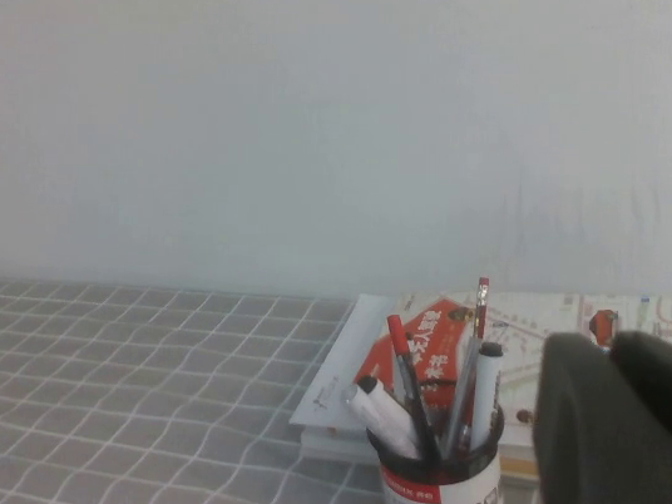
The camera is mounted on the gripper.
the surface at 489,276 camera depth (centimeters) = 79
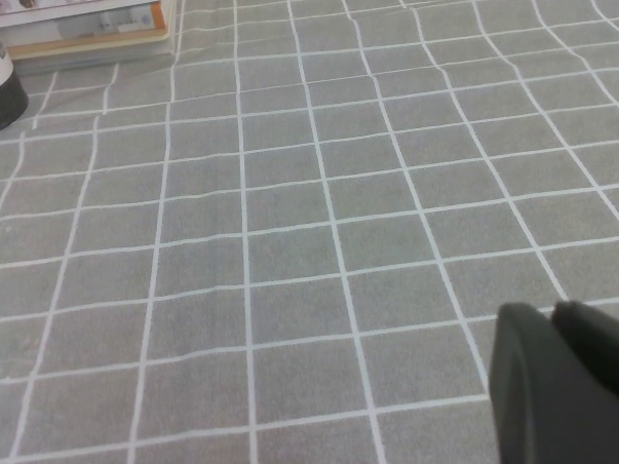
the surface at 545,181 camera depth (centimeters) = 33
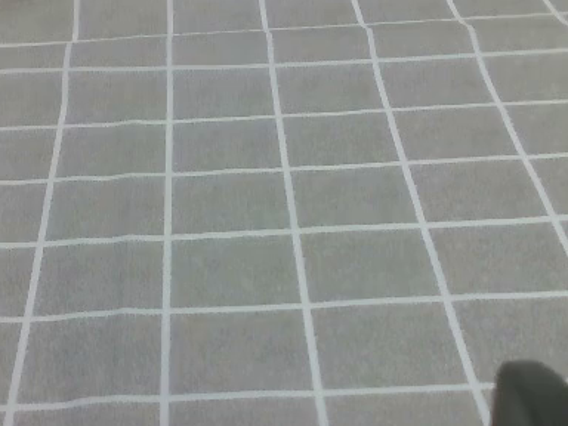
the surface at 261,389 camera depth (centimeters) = 27
